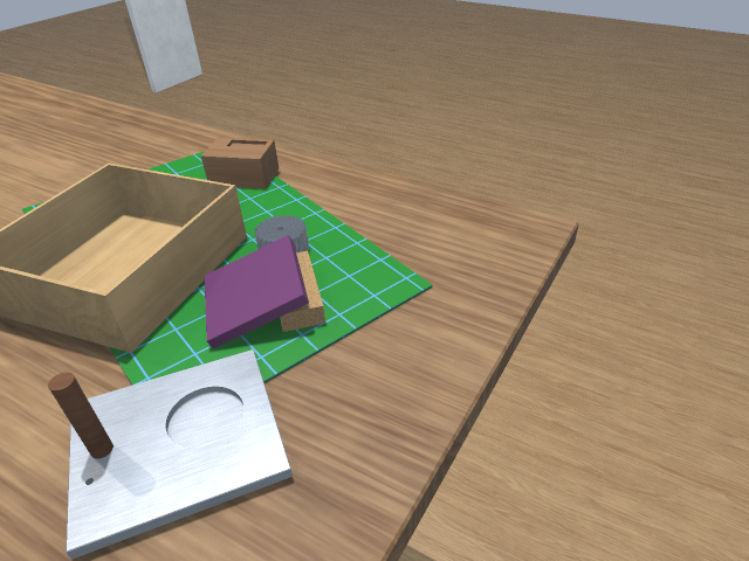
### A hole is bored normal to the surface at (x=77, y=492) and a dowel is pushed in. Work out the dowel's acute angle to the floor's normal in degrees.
0

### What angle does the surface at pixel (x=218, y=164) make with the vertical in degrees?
0

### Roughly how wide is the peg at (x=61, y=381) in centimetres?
1.3

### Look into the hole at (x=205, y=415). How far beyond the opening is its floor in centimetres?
0.5

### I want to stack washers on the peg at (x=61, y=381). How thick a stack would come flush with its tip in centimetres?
6.2

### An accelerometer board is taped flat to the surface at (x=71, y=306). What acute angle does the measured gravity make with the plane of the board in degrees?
0

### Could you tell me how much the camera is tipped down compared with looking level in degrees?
39

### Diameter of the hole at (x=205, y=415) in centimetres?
4.8

